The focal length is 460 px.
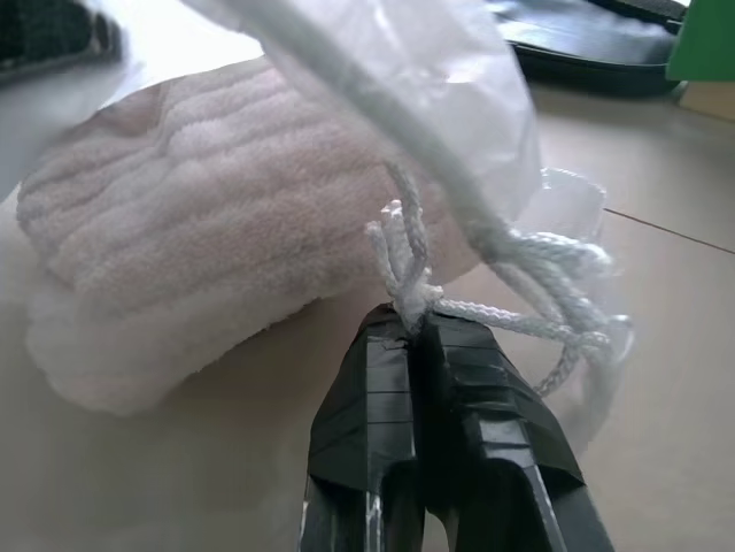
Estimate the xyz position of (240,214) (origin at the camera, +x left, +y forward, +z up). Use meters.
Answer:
(0.025, 0.093, 0.013)

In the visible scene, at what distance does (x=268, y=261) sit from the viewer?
9.2 cm

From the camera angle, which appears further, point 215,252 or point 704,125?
point 704,125

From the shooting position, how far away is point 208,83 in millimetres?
122

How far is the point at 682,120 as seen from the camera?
0.263m

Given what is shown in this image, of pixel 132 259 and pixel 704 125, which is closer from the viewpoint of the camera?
pixel 132 259

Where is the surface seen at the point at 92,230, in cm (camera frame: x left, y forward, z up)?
(6.0, 10.1, 1.0)

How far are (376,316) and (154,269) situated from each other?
47 millimetres

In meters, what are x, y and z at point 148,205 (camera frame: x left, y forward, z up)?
(0.047, 0.098, 0.015)

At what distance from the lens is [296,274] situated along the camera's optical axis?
93 mm

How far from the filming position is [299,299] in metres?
0.095

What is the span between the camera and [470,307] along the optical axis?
0.079 m

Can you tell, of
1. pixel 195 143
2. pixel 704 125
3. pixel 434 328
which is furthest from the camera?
pixel 704 125

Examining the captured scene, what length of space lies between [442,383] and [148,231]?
69 mm

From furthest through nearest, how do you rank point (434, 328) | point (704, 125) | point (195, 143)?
point (704, 125) → point (195, 143) → point (434, 328)

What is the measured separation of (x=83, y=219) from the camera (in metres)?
0.104

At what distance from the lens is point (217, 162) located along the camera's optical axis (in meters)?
0.097

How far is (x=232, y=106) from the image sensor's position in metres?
0.112

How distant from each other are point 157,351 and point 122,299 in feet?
0.042

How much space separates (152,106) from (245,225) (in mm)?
69

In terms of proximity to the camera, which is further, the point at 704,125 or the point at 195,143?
the point at 704,125

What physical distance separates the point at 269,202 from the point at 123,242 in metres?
0.033
